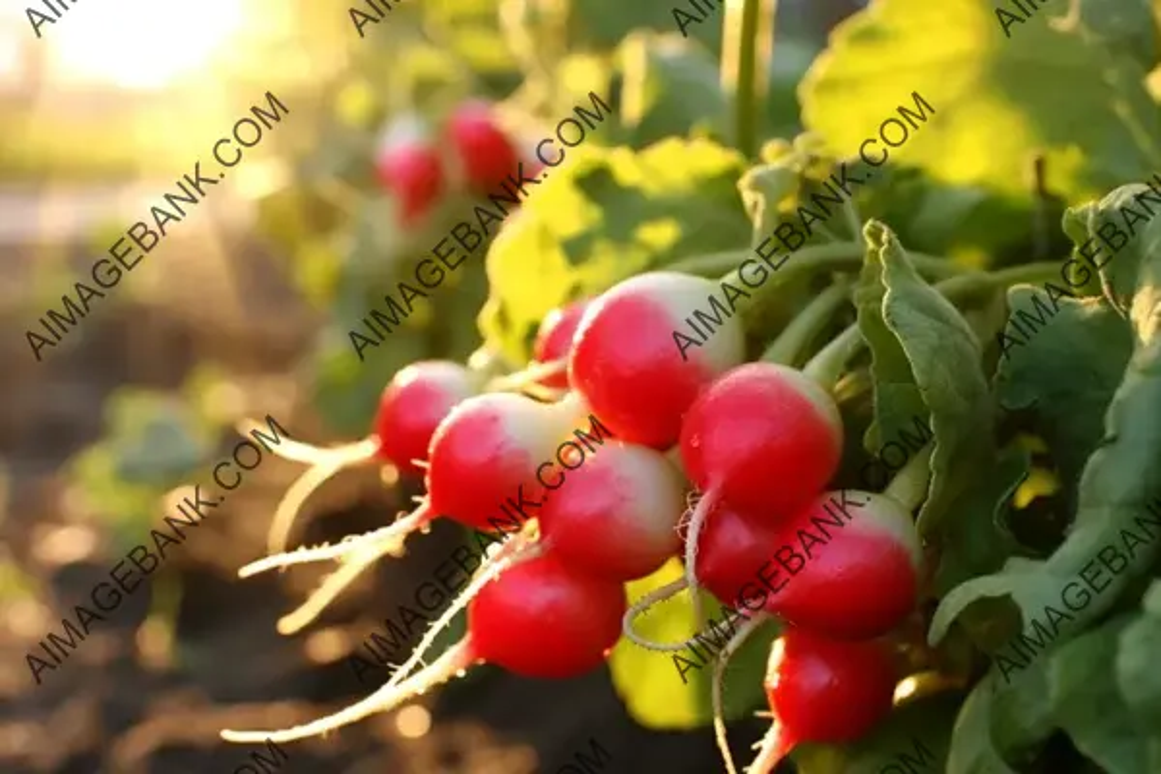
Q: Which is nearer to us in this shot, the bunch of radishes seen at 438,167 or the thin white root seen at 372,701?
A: The thin white root is nearer the lens.
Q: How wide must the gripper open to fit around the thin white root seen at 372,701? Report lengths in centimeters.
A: Close to 0.3 cm.
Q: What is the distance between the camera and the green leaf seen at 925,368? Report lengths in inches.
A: 16.5 in or so.
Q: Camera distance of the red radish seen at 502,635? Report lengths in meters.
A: 0.438 m or so.
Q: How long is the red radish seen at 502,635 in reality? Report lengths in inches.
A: Roughly 2.9 in.
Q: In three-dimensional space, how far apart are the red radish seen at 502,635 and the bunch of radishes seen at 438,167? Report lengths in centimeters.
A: 48.0 cm or so.
